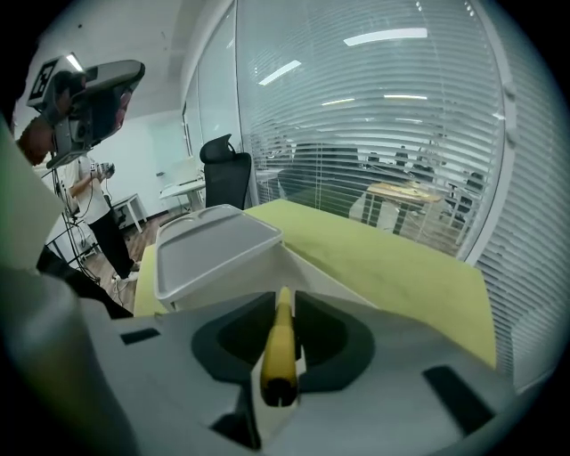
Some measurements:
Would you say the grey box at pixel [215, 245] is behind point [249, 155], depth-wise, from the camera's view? No.
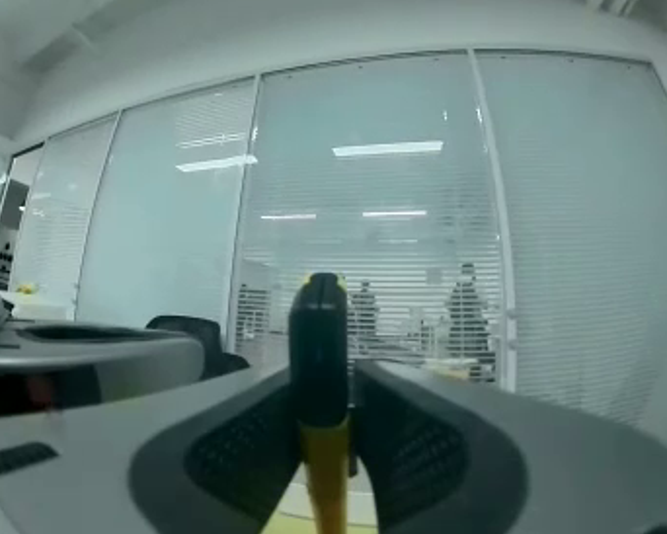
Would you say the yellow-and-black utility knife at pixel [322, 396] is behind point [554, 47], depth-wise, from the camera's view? No.
